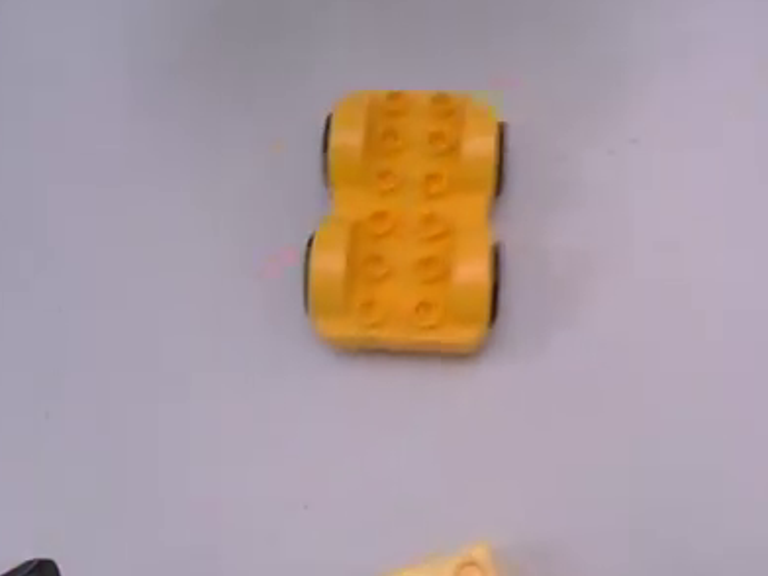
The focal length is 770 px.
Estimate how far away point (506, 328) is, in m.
0.255
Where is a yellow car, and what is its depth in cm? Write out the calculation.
Position in the image: (404, 251)
Opposite edges: (326, 217), (490, 225)
Apparent size = sqrt((490 - 326)**2 + (225 - 217)**2) = 164 px
Physical size ~ 5.2 cm
Distance from the camera = focal length * physical size / apparent size = 770 * 5.2 / 164 = 24.4 cm
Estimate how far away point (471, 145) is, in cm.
24.7
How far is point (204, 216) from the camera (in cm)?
27.2
